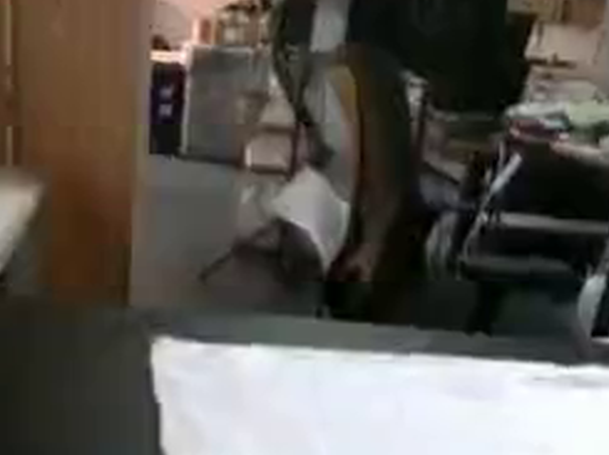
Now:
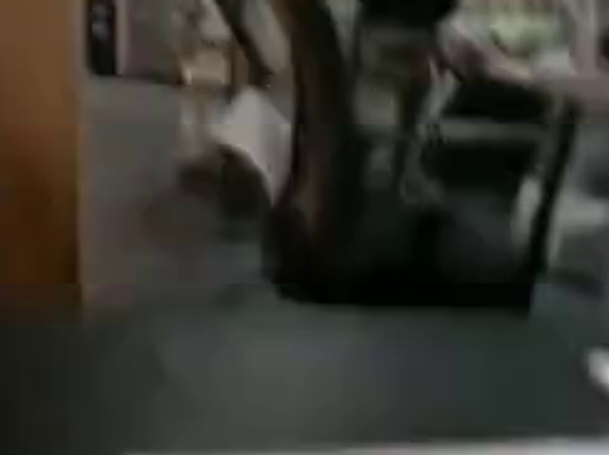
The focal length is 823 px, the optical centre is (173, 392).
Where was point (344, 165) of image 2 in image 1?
[406, 218]
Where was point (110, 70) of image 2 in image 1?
[172, 149]
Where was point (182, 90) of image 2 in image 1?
[242, 170]
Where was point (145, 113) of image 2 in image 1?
[203, 188]
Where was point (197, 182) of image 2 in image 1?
[252, 254]
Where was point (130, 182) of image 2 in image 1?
[185, 251]
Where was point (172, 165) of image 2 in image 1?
[228, 236]
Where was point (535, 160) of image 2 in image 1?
[597, 252]
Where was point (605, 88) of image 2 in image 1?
out of view
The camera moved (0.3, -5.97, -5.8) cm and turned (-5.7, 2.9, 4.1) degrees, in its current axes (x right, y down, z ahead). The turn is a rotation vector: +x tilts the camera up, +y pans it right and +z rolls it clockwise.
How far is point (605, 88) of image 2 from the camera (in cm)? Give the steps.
Match in image 1: out of view, so can't triangulate
Depth by eye ≈ 177.8 cm
